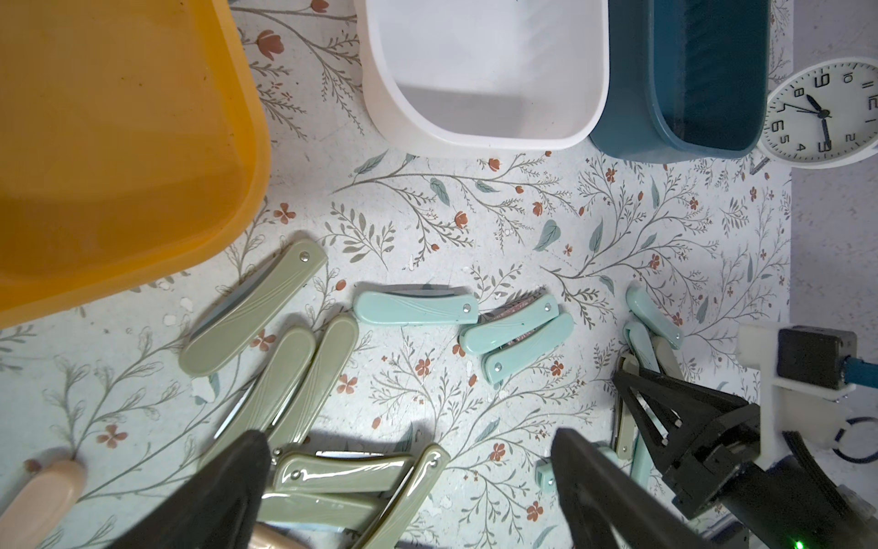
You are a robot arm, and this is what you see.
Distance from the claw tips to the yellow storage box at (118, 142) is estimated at 8 in.
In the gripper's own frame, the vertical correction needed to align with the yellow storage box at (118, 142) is 3 in up.
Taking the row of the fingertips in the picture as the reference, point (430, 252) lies above it.
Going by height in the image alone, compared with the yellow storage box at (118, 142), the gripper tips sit lower.
